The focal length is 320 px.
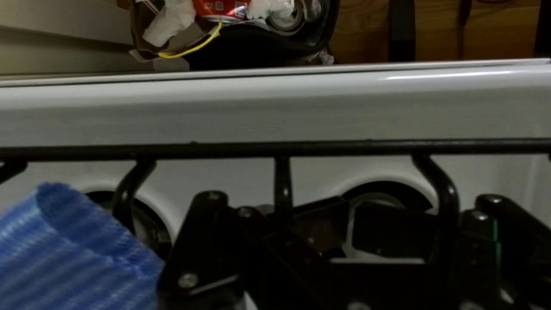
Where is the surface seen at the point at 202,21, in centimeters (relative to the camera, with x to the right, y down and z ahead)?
(-10.8, -19.4, 45.7)

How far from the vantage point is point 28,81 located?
0.227 m

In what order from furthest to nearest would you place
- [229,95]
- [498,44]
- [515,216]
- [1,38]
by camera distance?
[498,44]
[1,38]
[229,95]
[515,216]

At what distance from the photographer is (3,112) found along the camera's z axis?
0.708 ft

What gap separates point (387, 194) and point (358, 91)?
9.4cm

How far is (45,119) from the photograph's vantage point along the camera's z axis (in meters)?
0.221

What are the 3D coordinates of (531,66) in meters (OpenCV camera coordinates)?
(0.172, -0.060, 0.214)

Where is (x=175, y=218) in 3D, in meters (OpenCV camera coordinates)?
(-0.085, 0.052, 0.264)

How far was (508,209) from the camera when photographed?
119 millimetres

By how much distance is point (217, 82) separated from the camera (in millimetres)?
214

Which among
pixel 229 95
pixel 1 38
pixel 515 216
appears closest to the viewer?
pixel 515 216

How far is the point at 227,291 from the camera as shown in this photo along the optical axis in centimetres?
8.5

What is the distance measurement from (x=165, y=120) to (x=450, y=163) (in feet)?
0.708

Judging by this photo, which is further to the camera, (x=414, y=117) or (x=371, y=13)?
(x=371, y=13)

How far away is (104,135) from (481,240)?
0.239 m

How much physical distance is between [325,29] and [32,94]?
0.477 meters

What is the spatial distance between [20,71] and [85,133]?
402 mm

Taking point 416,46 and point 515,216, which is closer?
point 515,216

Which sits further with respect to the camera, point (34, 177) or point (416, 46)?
point (416, 46)

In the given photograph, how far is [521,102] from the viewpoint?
0.711 ft

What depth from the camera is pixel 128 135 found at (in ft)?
0.772

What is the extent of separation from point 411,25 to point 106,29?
0.816 meters

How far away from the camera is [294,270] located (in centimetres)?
8.2
